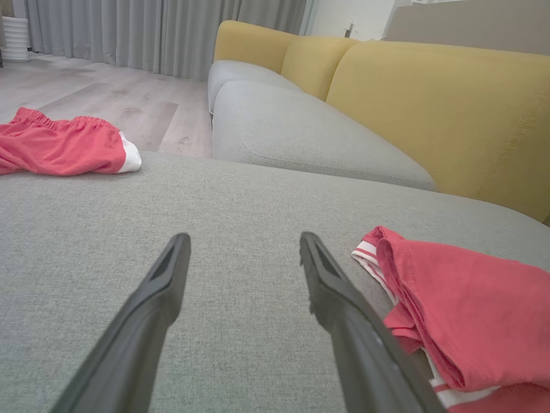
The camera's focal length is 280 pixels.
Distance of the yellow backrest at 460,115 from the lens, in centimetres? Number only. 80.6
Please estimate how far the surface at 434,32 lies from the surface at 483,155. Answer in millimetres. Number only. 975
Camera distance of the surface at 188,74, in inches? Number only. 133.2
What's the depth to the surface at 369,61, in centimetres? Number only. 129.4
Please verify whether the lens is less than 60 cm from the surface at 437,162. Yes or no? no
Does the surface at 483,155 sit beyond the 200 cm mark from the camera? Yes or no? no
